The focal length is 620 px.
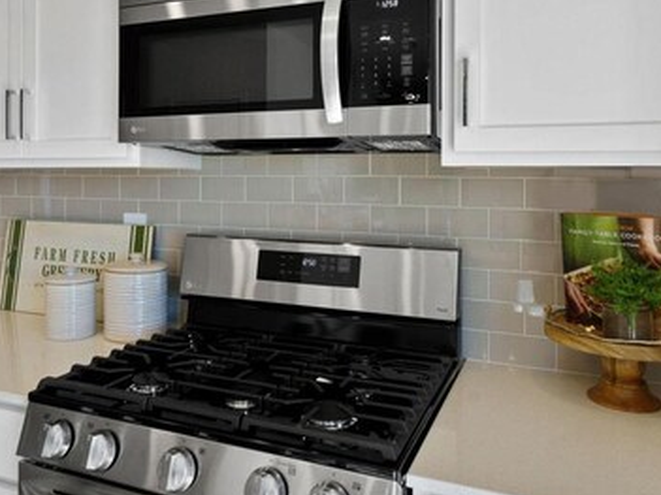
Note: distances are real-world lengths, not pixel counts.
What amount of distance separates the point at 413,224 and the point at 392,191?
0.35 feet

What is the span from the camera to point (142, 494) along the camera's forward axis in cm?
117

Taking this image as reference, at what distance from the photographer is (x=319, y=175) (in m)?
1.74

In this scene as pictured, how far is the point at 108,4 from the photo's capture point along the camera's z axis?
152 centimetres

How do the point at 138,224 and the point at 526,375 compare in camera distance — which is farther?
the point at 138,224

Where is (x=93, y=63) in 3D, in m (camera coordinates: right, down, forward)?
(-0.62, -0.48, 1.55)

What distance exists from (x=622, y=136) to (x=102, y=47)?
1.23 metres

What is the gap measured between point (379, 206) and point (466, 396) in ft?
1.82

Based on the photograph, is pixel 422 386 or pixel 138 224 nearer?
pixel 422 386

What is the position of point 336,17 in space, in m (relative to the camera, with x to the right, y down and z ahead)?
(0.01, -0.48, 1.26)

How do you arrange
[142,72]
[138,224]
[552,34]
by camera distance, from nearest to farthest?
[552,34], [142,72], [138,224]

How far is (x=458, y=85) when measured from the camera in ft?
4.15

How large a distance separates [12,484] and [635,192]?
1535mm

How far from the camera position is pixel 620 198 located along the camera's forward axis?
148cm

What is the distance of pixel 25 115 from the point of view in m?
1.64

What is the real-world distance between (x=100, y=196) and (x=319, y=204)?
0.80 m

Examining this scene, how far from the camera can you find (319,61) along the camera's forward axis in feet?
4.28

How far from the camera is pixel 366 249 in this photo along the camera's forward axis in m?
1.64

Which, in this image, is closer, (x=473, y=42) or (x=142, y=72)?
(x=473, y=42)

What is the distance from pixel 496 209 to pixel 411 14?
1.85 feet

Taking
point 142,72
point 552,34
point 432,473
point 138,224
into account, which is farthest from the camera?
point 138,224

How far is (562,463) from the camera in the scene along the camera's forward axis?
42.1 inches

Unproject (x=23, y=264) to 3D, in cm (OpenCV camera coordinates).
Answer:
(-106, 6, 208)
